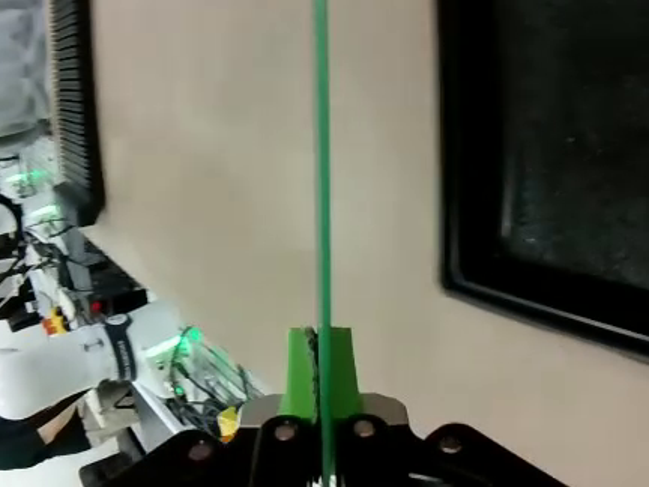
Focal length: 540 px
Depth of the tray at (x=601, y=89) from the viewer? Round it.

0.17 m

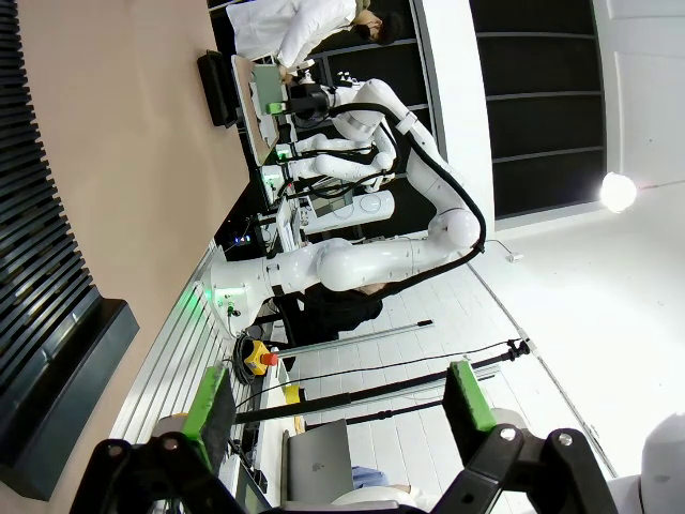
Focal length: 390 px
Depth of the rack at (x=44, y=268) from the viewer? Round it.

0.21 m

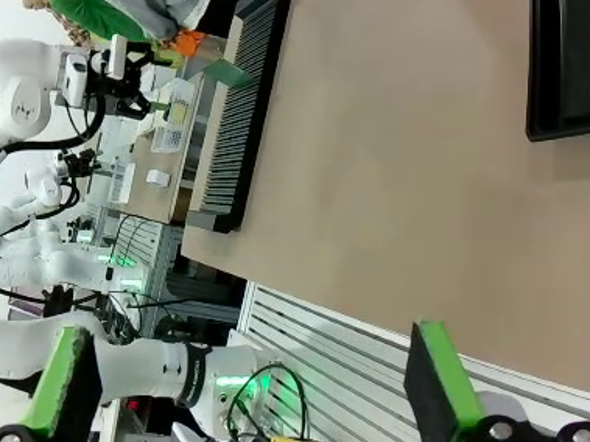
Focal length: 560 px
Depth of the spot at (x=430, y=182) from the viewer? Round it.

0.55 m

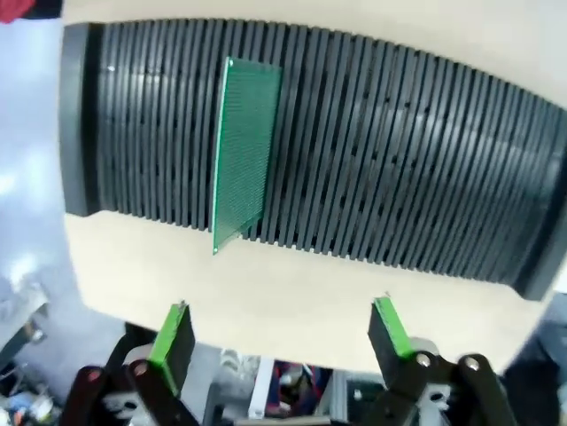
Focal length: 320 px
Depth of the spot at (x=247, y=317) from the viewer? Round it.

0.34 m

